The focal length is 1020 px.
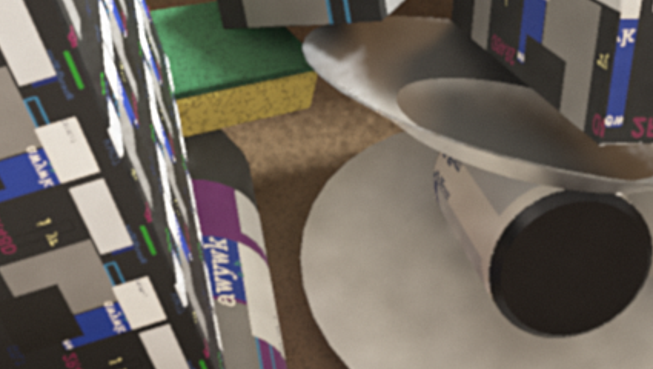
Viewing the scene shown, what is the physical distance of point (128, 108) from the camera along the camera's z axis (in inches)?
10.99

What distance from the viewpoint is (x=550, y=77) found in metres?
0.439

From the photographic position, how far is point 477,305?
1.706 ft

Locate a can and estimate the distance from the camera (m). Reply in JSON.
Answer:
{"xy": [546, 248], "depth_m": 0.436}

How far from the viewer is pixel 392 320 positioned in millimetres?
508

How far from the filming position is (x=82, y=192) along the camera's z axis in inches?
9.71

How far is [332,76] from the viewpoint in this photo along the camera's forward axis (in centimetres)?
44.5

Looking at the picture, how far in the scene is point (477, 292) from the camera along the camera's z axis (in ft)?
1.724

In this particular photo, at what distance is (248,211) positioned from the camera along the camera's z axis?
48.2 centimetres
